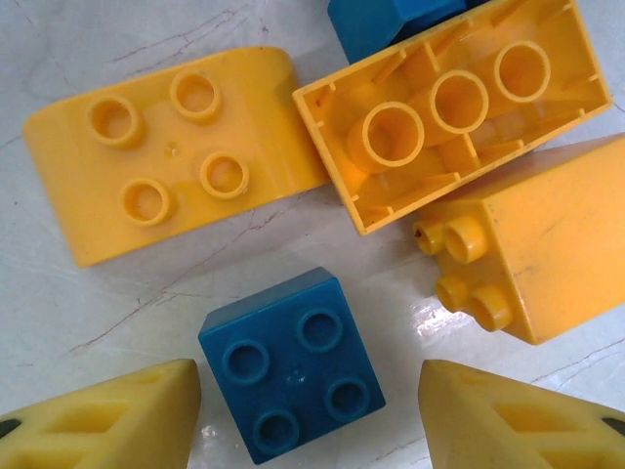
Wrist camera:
In this image, the depth of the surface at column 268, row 115 is roughly 3.1 inches.
The square blue lego at column 292, row 363 lies at roughly 3.2 inches from the camera.
In this photo, of the surface at column 267, row 402 and the surface at column 608, row 330, the one closer to the camera is the surface at column 267, row 402.
